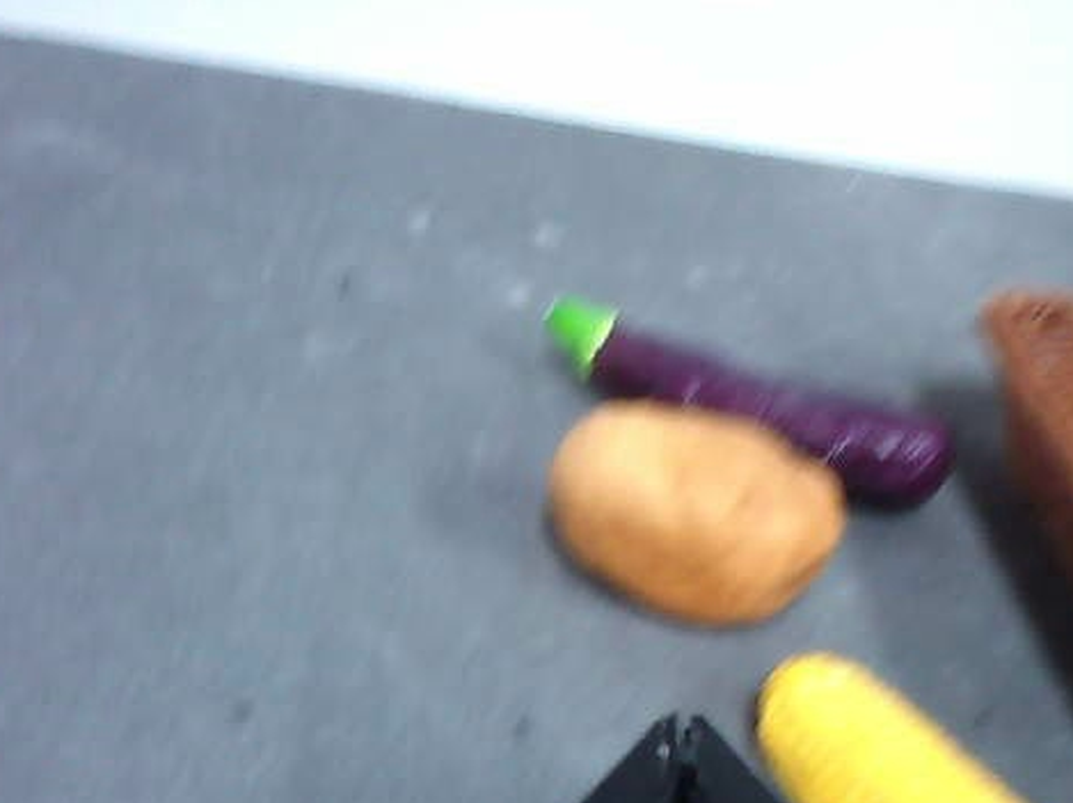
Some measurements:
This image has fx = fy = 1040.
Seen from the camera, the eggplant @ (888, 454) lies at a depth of 38.9 cm.
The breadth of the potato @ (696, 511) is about 8.8 cm.
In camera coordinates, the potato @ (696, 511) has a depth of 30.4 cm.
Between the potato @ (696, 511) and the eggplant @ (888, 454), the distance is 11.5 cm.
